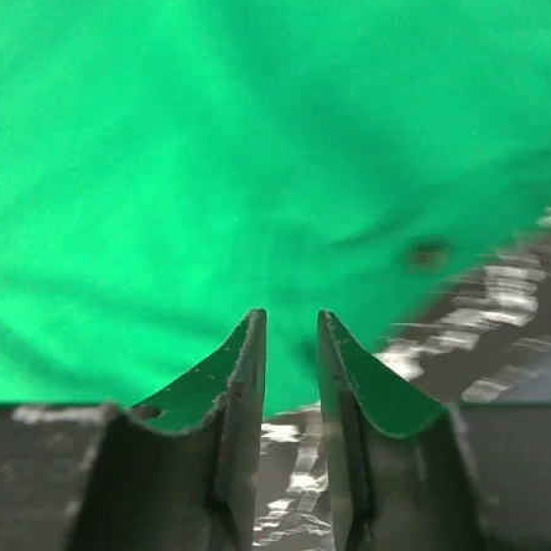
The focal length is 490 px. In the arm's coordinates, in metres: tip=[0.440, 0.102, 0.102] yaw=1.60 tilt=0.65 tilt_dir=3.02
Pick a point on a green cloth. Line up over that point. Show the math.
Green cloth: pixel (151, 147)
Going straight down, the gripper lands at: (271, 259)
Offset right in the image ≈ -0.052 m
Offset up in the image ≈ 0.053 m
Image right, in the arm's axes = (cos(yaw), sin(yaw)) = (cos(1.60), sin(1.60)) = (-0.029, 1.000)
Image up, in the arm's axes = (-sin(yaw), cos(yaw)) = (-1.000, -0.029)
Move = offset right * image right + offset up * image up = -0.052 * (-0.029, 1.000) + 0.053 * (-1.000, -0.029) = (-0.051, -0.054) m
Target = tip + move = (0.440, 0.102) + (-0.051, -0.054) = (0.389, 0.048) m
Distance to move = sqrt((-0.051)^2 + (-0.054)^2) = 0.074 m
Lined up already (within 0.02 m)? 0.074 >= 0.02, so no
